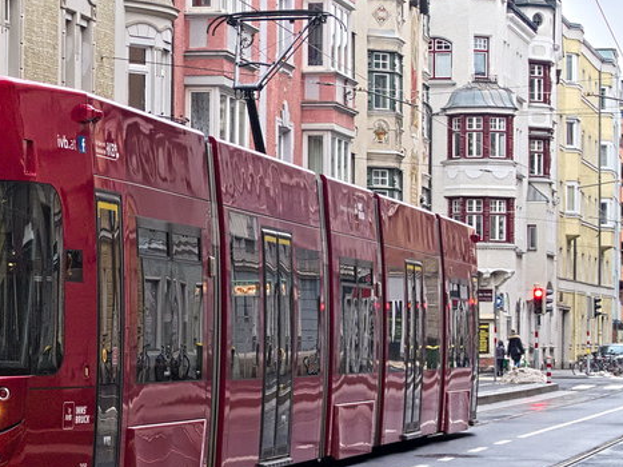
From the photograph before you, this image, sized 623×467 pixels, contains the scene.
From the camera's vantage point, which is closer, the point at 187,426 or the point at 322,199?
the point at 187,426

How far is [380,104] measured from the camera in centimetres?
6396

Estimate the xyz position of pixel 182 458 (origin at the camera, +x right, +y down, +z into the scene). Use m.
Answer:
(-1.07, 1.85, 18.59)

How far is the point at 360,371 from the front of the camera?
85.3ft

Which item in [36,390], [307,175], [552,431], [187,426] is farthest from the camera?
[552,431]

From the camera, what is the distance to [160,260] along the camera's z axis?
18.0 meters

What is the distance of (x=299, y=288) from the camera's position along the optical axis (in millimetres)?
23059

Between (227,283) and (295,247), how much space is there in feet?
9.81

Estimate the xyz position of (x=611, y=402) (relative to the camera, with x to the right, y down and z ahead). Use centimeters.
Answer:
(680, 383, 5200)

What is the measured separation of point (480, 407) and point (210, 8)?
1024 centimetres

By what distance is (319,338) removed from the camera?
78.3 ft

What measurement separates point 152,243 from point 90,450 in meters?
2.20

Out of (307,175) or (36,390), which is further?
(307,175)

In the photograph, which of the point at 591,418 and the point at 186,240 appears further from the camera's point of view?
the point at 591,418

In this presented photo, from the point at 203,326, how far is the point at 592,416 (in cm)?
2380

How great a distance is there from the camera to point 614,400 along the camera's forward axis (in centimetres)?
5315

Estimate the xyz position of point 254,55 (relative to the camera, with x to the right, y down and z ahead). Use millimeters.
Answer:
(-1263, -3933, 49736)

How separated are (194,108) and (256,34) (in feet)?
15.5

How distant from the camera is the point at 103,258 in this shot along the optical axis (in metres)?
16.6

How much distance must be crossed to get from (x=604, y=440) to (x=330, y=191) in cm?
891

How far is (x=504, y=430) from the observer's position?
35625 millimetres

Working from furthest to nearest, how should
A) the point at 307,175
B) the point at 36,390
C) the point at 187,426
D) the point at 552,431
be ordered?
the point at 552,431 > the point at 307,175 > the point at 187,426 > the point at 36,390

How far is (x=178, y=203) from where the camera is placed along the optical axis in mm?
18547
